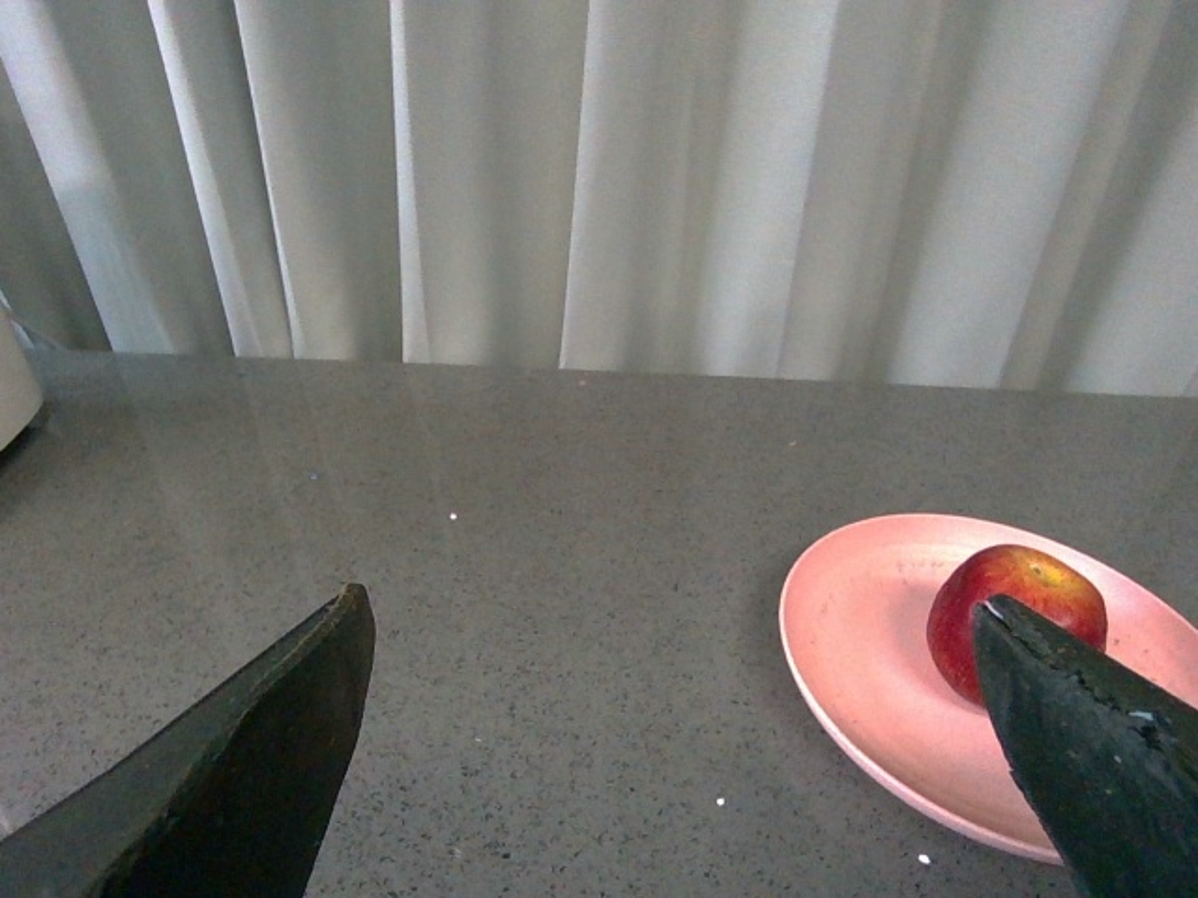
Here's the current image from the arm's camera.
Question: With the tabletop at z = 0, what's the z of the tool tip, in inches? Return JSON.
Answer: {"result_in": 9.4}

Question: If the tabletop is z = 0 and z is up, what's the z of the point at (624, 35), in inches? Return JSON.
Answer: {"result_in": 11.5}

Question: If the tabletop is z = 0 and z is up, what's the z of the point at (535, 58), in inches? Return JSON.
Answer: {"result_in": 10.8}

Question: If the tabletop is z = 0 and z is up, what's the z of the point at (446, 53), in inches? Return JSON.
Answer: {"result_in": 11.0}

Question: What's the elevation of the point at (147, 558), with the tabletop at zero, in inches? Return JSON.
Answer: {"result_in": 0.0}

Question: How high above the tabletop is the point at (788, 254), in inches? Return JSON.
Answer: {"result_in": 5.0}

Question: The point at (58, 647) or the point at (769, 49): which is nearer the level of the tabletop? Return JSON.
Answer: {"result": "point at (58, 647)"}

